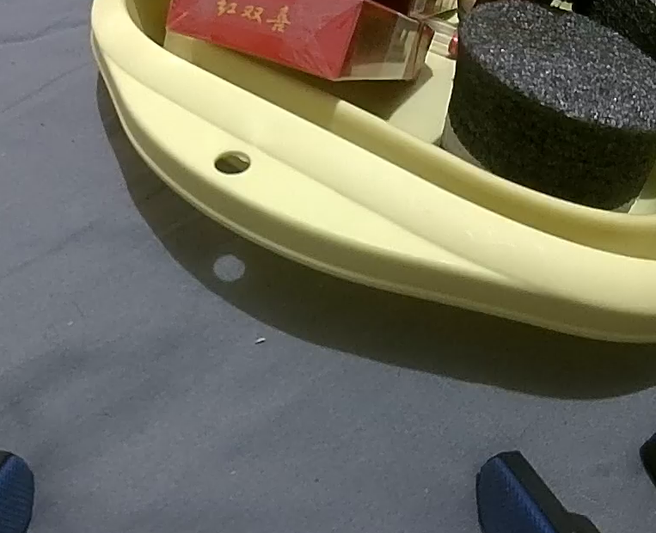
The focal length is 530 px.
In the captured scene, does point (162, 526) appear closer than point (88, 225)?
Yes

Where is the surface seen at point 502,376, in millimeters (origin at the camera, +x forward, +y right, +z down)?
(129, 45, 27)

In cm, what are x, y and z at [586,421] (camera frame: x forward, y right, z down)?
(12.3, 6.9, 3.8)

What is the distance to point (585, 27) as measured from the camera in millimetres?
144

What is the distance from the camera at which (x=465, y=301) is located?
0.110 metres

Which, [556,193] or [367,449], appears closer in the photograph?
[367,449]

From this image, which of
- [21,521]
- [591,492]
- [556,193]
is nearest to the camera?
[21,521]

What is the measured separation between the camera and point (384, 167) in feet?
0.371

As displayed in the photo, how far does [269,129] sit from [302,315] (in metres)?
0.047

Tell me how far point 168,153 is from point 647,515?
150 mm

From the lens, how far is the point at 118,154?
16.2 cm

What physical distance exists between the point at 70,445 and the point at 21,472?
1.4cm

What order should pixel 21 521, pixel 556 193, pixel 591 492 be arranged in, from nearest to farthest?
1. pixel 21 521
2. pixel 591 492
3. pixel 556 193

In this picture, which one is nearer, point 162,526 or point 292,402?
point 162,526

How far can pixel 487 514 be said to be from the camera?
0.104 m

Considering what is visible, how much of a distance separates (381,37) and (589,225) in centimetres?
7.5

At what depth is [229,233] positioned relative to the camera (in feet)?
0.476

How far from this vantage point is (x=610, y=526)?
0.106 metres

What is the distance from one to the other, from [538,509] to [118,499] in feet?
0.282

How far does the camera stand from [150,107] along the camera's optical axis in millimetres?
126

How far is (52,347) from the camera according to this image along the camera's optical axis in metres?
0.118

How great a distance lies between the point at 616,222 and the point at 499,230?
43 millimetres

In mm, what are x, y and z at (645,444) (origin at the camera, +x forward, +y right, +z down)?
(120, 88, 45)
